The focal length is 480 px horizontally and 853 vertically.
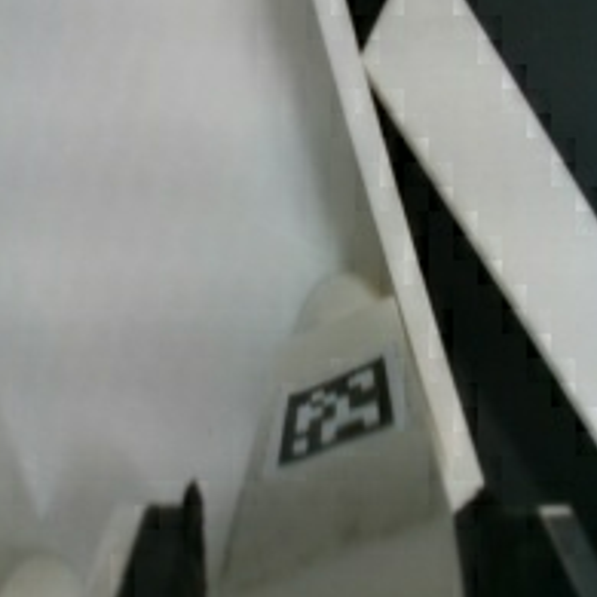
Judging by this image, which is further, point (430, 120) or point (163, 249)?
point (163, 249)

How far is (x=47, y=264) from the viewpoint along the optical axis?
152 mm

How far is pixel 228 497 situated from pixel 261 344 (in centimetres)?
2.9

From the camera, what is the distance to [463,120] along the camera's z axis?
0.370ft

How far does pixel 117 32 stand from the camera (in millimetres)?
144

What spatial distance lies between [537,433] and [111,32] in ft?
0.487

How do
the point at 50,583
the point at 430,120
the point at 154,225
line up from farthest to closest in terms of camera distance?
1. the point at 50,583
2. the point at 154,225
3. the point at 430,120

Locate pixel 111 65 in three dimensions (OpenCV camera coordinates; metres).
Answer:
(-0.056, -0.039, 0.146)

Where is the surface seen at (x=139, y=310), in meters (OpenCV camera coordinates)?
(-0.045, 0.002, 0.138)

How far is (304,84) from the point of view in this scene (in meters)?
0.140

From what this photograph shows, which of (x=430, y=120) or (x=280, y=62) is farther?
(x=280, y=62)

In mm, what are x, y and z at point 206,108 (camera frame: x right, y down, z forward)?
(-25, -29, 130)

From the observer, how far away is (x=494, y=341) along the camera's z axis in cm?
15.0

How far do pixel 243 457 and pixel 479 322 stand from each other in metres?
0.076

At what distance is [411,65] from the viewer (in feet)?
0.369

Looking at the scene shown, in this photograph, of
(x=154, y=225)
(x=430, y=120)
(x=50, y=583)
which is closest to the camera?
(x=430, y=120)

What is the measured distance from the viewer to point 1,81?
0.463 feet

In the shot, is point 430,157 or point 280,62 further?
point 280,62

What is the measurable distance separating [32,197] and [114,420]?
0.156 feet

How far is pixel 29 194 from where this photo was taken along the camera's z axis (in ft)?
0.496

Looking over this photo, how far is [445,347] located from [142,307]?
9.2 cm

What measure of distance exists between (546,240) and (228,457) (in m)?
0.091

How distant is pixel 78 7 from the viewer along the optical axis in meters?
0.144
